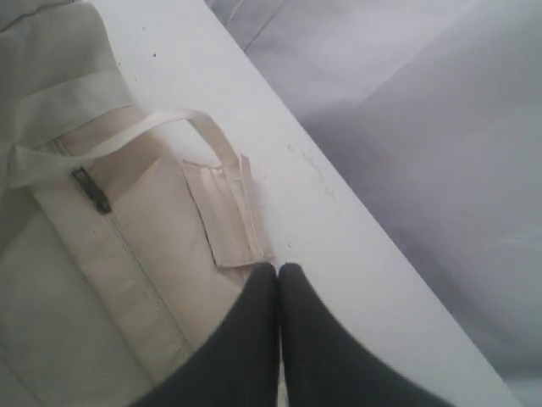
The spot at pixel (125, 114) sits 0.354 m from the camera.
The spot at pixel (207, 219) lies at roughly 0.366 m from the camera.
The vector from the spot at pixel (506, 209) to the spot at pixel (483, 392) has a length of 0.220 m.
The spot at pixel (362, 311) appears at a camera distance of 0.449 m.
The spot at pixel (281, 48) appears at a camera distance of 0.568 m.
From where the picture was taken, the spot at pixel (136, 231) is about 0.325 m away.
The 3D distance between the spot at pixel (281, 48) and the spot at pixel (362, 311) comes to 0.352 m.
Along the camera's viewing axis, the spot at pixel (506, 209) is 0.482 m out.
